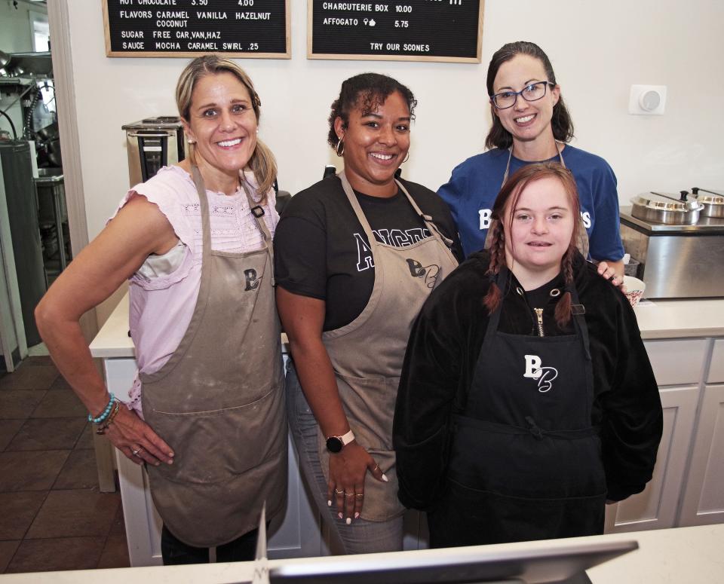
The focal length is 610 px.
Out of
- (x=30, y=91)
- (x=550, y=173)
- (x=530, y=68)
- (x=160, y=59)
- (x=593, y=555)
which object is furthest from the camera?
(x=30, y=91)

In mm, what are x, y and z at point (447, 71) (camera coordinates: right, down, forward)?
(320, -826, 2293)

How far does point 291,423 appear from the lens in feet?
5.04

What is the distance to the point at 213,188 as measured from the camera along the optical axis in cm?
133

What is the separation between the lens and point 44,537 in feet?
7.42

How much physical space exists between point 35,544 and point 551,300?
2.05 meters

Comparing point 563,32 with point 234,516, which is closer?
point 234,516

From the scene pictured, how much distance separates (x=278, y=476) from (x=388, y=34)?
1.59 m

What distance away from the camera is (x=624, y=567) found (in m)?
0.93

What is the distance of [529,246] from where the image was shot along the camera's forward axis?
121cm

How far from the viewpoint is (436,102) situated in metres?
2.32

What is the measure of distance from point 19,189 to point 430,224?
324cm

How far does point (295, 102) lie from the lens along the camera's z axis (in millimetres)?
2252

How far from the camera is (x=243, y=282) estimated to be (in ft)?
4.25

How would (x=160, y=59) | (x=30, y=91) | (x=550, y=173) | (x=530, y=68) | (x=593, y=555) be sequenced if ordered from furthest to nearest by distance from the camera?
(x=30, y=91), (x=160, y=59), (x=530, y=68), (x=550, y=173), (x=593, y=555)

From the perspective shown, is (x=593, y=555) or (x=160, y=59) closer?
(x=593, y=555)

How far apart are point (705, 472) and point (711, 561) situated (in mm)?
1337

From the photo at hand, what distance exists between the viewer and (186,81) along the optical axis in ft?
4.17

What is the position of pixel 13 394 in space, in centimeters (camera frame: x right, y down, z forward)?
(-191, 56, 336)

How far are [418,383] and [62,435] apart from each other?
7.78ft

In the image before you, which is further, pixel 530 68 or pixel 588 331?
pixel 530 68

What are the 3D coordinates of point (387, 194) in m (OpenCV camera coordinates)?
(0.06, -0.23, 1.44)

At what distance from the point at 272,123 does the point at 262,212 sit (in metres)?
0.99
